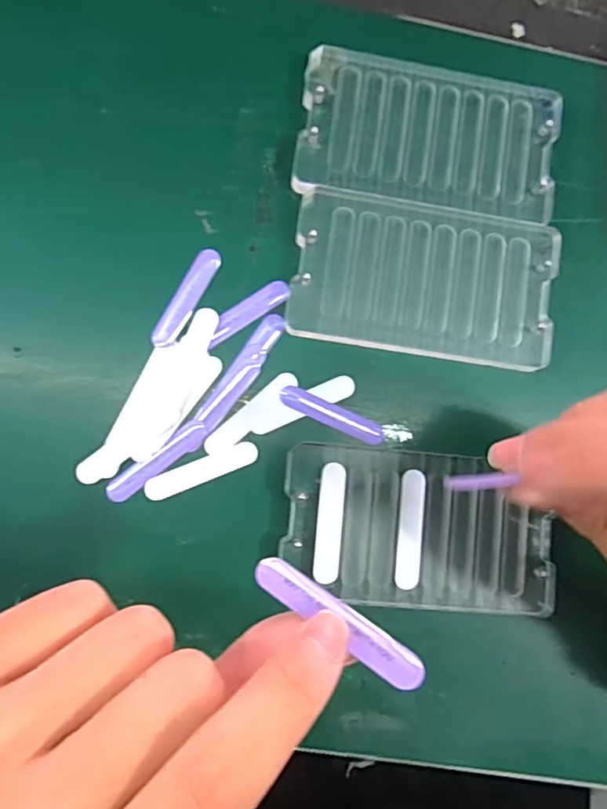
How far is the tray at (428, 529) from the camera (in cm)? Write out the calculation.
Edges: (277, 547), (555, 569)
Real size ≈ 12.5 cm
Size in pixels = √((555 - 277)² + (569 - 547)²) = 279 px
Focal length ≈ 560 px
Depth = focal length · real size / size in pixels = 560 · 12.5 / 279 = 25.1 cm
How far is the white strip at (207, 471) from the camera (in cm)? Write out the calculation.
Edges: (144, 494), (257, 448)
Real size ≈ 5.5 cm
Size in pixels = √((257 - 144)² + (494 - 448)²) = 122 px
Depth = focal length · real size / size in pixels = 560 · 5.5 / 122 = 25.2 cm
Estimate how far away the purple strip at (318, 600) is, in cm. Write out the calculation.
Edges: (256, 565), (423, 683)
Real size ≈ 5.5 cm
Size in pixels = √((423 - 256)² + (683 - 565)²) = 204 px
Depth = focal length · real size / size in pixels = 560 · 5.5 / 204 = 15.1 cm
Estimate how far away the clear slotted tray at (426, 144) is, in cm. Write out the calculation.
Edges: (302, 107), (559, 138)
Real size ≈ 12.4 cm
Size in pixels = √((559 - 302)² + (138 - 107)²) = 259 px
Depth = focal length · real size / size in pixels = 560 · 12.4 / 259 = 26.8 cm
